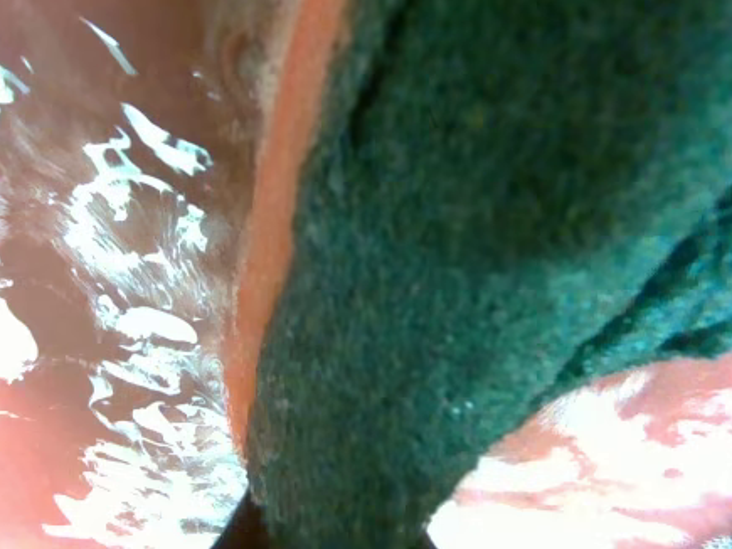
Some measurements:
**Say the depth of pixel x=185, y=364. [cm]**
About 8.6 cm

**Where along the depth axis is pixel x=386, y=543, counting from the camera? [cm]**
About 6.3 cm

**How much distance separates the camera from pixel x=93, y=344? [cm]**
About 8.3 cm

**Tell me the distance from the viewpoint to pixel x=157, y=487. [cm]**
About 10.4 cm

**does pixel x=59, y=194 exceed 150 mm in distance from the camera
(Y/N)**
N

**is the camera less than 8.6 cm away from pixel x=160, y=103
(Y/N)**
Y

